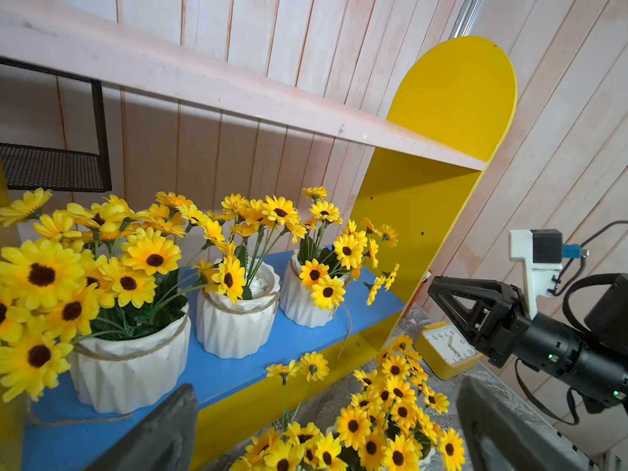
(1) If the twine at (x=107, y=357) switched sides relative to the gripper, would it end up on the camera's right?
[A] yes
[B] no
Solution: A
(2) After exchanging the two side halves of this picture, would the right half contain the part of the blue board at (x=63, y=447)?
[A] yes
[B] no
Solution: A
(3) To centre the sunflower pot at (x=123, y=373), which direction would be productive to pan, right or left?
[A] left
[B] right
Solution: A
(4) Would a gripper starting at the right edge of the image have less or more risk of hitting the twine than one at the left edge?
[A] more
[B] less
Solution: B
